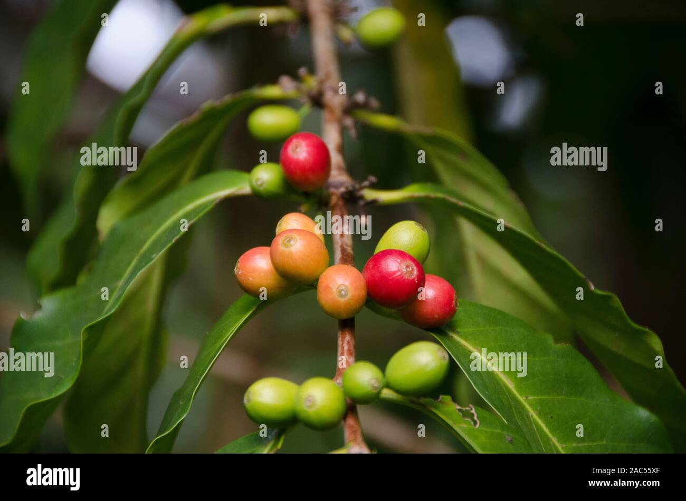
the red coffee cherry at (260, 275) long side (mm): 14
the ripening coffee cherry at (417, 368) grasp width (mm): 12
the cluster of coffee cherries at (356, 386) max extent (mm): 45
